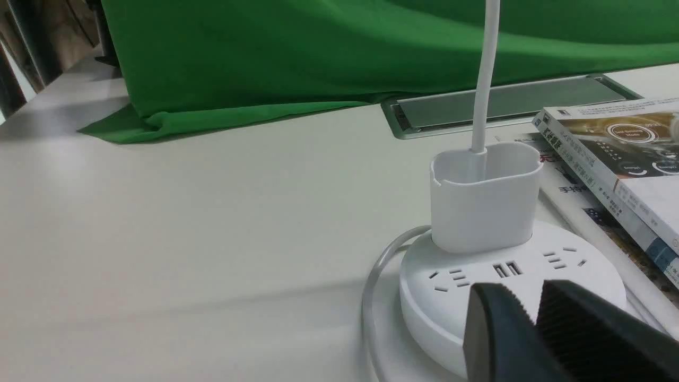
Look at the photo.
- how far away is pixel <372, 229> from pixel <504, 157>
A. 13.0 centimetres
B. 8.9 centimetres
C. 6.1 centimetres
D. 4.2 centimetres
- A
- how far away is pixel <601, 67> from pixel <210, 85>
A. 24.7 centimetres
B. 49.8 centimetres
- B
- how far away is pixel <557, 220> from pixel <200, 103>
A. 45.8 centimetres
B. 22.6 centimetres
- A
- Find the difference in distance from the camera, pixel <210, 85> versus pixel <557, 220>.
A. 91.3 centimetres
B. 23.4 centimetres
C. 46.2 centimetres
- B
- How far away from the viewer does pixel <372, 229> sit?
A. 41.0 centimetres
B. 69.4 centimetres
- A
